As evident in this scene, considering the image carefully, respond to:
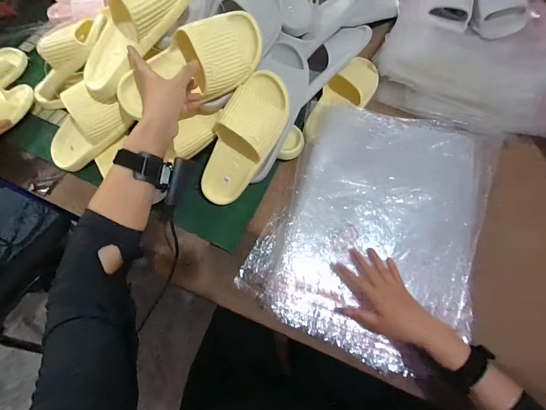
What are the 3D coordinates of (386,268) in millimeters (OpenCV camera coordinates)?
(196, 108, 493)

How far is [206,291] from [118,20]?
0.482 meters

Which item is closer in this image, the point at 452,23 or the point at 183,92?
the point at 183,92

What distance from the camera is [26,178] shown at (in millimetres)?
619

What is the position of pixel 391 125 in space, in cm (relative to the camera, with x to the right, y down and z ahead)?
(24.0, -16.0, 57.9)

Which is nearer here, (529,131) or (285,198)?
(285,198)

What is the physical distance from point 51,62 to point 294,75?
1.530 ft

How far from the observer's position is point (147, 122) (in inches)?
14.27

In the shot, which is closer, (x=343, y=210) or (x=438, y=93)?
(x=343, y=210)

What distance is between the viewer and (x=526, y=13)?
0.619m

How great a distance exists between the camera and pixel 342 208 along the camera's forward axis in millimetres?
535

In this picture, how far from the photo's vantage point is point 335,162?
56.0cm

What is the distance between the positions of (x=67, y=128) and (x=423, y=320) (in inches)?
28.42

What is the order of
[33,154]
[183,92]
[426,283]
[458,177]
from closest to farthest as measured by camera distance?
1. [183,92]
2. [426,283]
3. [458,177]
4. [33,154]

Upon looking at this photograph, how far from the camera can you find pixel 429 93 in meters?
0.674

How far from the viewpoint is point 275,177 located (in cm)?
59.6

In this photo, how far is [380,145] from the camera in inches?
22.41

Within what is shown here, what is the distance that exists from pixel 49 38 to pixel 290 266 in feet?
2.001

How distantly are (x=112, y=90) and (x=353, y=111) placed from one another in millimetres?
444

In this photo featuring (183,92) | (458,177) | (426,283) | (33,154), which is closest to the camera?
(183,92)

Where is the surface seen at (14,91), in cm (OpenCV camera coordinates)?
(-59.0, -25.9, 63.9)

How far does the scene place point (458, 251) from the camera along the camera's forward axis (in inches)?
18.89
